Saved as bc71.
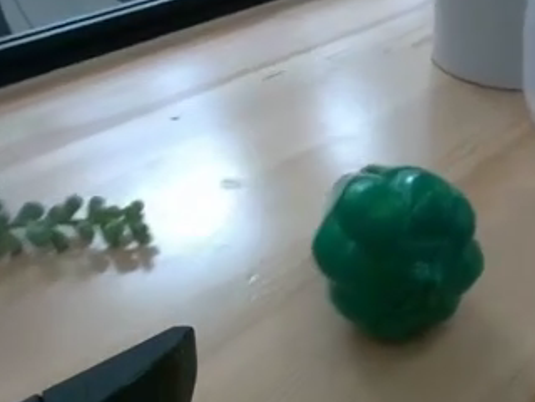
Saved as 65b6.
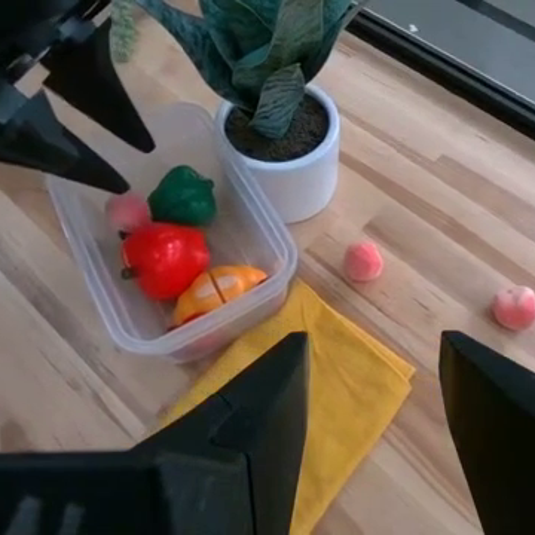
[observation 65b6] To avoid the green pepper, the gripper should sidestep right.
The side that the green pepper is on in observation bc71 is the right.
